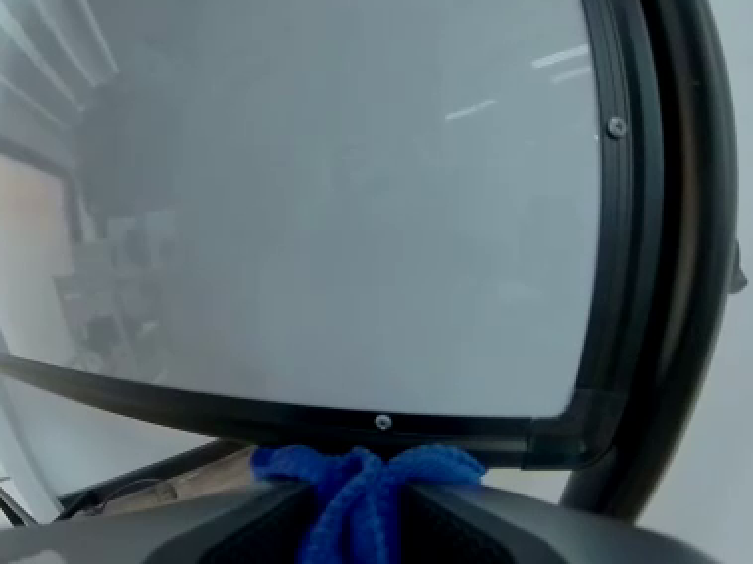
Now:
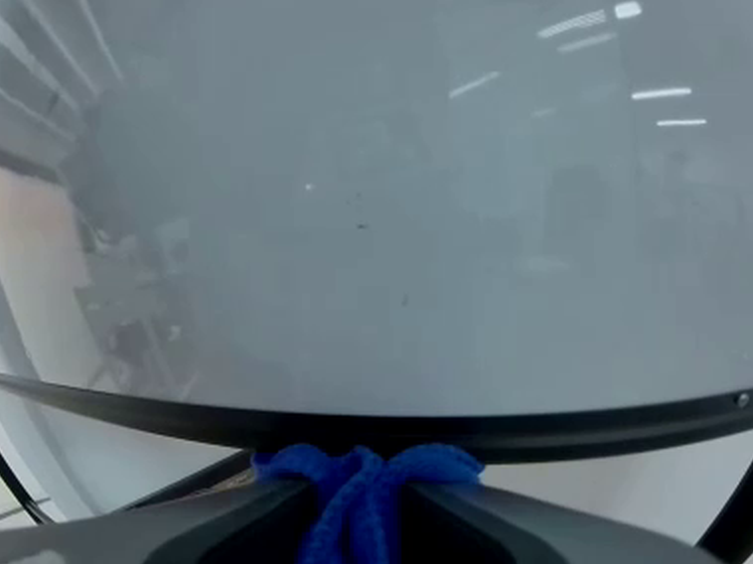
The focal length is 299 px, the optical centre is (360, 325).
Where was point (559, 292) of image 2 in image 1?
[147, 297]
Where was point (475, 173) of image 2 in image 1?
[102, 225]
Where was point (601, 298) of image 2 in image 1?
[170, 301]
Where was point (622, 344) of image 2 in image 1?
[197, 338]
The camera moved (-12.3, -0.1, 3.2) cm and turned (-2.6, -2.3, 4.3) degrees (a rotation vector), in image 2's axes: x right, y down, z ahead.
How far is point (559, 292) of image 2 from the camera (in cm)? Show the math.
Same point in image 1: (147, 297)
Lens distortion: too large to triangulate
Depth ≈ 6.6 cm
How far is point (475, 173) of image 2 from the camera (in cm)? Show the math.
Same point in image 1: (102, 225)
Lens distortion: too large to triangulate
Depth ≈ 6.1 cm
